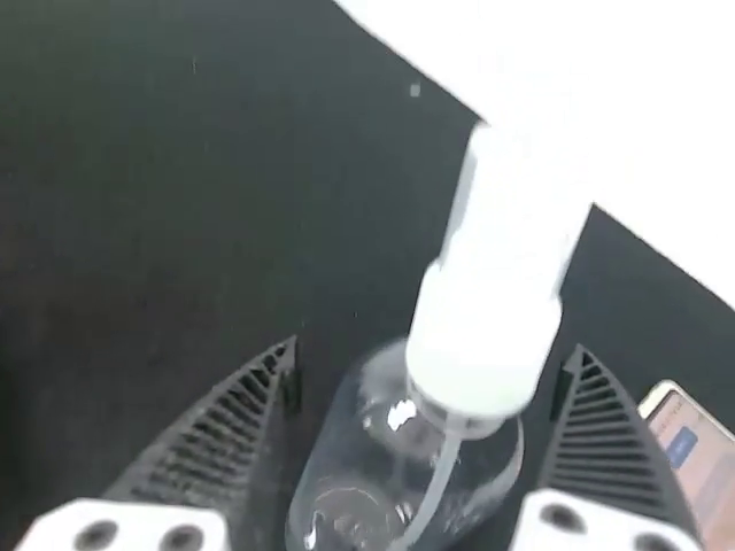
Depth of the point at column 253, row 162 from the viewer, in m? Approximately 0.265 metres.
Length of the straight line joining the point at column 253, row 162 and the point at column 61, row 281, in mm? That's roughly 107 millimetres.
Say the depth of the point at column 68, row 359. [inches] Maybe 7.0 inches.
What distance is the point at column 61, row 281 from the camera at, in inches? 7.7 inches, roughly.
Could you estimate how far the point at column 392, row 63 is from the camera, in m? Maybe 0.363 metres.
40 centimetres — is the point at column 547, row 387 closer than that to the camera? yes
